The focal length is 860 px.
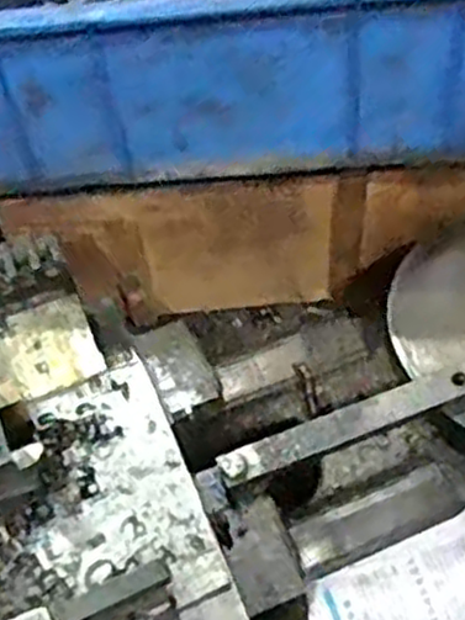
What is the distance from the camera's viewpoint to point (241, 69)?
1.730 ft

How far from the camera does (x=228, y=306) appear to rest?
29.24 inches

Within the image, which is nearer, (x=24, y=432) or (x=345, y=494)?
(x=24, y=432)

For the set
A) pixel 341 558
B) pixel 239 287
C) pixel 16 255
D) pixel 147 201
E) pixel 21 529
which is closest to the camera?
pixel 21 529

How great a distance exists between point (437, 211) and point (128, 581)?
38.3cm

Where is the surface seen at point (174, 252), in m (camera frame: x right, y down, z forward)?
(-0.045, -0.046, 0.672)

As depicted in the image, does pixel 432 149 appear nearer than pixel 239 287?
Yes

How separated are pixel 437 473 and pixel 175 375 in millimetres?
170

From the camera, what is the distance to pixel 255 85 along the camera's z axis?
21.14 inches

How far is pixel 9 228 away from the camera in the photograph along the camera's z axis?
630mm

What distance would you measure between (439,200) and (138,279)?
0.242 metres

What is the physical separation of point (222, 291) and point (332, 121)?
21.8 cm

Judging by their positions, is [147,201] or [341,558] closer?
[341,558]

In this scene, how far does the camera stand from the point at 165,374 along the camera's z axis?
0.545m

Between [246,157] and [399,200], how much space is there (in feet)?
0.421

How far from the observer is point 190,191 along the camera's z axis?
61.5 centimetres

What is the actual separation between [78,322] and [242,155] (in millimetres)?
157

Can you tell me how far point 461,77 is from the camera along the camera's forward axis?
0.537m

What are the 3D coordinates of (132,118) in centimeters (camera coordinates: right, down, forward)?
(-6.6, -12.7, 56.4)

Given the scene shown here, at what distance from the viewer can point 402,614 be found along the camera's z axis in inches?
22.01

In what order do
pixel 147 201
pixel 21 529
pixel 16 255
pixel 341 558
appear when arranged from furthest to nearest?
pixel 147 201 > pixel 16 255 > pixel 341 558 > pixel 21 529

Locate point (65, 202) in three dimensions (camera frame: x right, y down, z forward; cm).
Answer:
(-12.1, -7.9, 62.4)

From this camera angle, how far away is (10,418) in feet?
1.467
